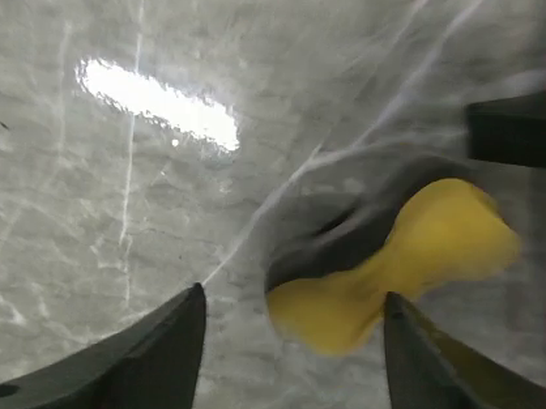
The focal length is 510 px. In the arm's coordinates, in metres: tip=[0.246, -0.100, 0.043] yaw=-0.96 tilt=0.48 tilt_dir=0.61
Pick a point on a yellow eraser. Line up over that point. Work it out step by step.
Yellow eraser: at (388, 268)
Spot straight below the gripper: (297, 259)
Offset right in the picture: about 0.028 m
Offset up in the picture: about 0.009 m
Picture right, in the arm's axes = (cos(yaw), sin(yaw)) = (cos(-0.96), sin(-0.96)) = (0.574, -0.819)
Picture up, in the arm's axes = (-sin(yaw), cos(yaw)) = (0.819, 0.574)
Move = offset right * picture right + offset up * picture up = 0.028 * (0.574, -0.819) + 0.009 * (0.819, 0.574) = (0.023, -0.018) m
Target = tip + move = (0.246, -0.100) + (0.023, -0.018) = (0.269, -0.118) m
Length of the move = sqrt(0.023^2 + (-0.018)^2) = 0.029 m
Already lined up (within 0.02 m)? 0.029 >= 0.02, so no
